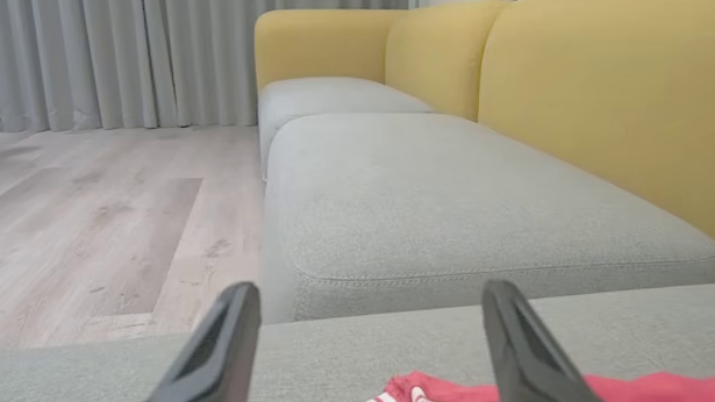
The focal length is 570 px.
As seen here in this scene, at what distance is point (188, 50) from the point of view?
3.459 m

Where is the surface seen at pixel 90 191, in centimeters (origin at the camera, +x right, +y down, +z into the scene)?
(-98.9, -3.5, 212.1)

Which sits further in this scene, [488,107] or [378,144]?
[488,107]

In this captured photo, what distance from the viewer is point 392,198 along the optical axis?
74.0cm

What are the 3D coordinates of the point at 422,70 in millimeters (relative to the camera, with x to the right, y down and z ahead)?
(242, -481, 2150)

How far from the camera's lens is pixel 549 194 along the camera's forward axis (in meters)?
0.761

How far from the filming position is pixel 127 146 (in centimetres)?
295.9

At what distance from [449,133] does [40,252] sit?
114.2 cm

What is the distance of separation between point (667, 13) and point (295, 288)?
28.87 inches

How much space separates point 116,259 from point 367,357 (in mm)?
1309

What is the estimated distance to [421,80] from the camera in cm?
214.7

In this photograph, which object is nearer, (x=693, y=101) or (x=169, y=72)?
(x=693, y=101)

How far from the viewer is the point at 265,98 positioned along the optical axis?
2362 millimetres

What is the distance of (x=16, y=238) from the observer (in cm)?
165.0

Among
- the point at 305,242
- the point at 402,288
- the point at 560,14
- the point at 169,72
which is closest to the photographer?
the point at 402,288

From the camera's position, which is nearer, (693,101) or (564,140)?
(693,101)

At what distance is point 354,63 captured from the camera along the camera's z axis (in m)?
2.761

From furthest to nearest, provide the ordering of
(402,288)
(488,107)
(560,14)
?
(488,107), (560,14), (402,288)

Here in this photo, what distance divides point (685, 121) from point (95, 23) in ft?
10.865

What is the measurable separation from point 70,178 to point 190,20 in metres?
1.461

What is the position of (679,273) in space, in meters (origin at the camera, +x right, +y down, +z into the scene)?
(0.361, 0.081, 0.620)

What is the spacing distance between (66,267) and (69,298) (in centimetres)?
18.6

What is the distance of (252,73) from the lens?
11.659 ft
